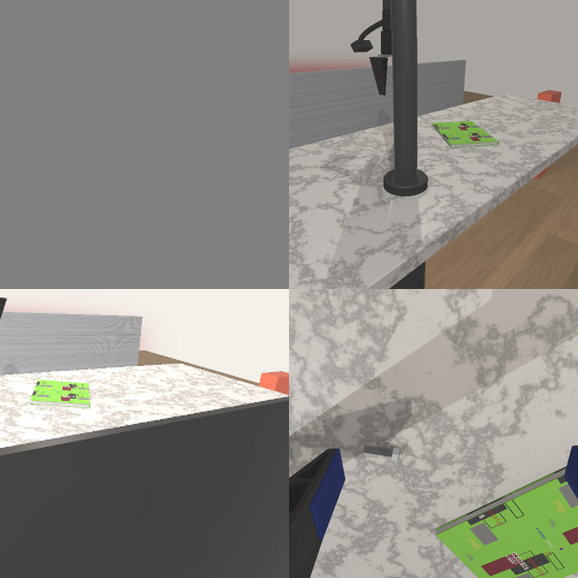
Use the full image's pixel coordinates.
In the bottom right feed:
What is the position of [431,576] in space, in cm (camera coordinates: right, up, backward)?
(-0.3, -17.9, -38.3)

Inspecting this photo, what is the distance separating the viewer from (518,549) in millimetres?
338

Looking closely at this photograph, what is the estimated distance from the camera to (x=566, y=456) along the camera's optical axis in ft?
0.939

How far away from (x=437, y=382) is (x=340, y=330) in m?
0.086

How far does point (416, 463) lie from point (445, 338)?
12.1 cm

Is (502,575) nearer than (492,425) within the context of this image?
No

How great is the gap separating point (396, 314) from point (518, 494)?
20.2 centimetres

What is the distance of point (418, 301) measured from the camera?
221mm

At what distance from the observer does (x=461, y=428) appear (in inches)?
10.78

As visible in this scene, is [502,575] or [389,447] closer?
[389,447]

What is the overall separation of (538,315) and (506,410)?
78mm

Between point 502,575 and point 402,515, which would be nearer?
point 402,515

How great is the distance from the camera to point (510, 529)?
0.323m

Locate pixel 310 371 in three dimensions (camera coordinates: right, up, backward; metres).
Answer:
(-0.101, 0.051, -0.251)

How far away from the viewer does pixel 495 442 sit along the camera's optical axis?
281 millimetres

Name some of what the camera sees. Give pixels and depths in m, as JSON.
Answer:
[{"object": "bolt", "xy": [382, 451], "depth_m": 0.279}, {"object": "book", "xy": [533, 531], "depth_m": 0.323}]

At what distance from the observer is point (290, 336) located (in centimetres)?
23.6

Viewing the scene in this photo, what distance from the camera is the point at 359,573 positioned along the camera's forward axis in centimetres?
38.4
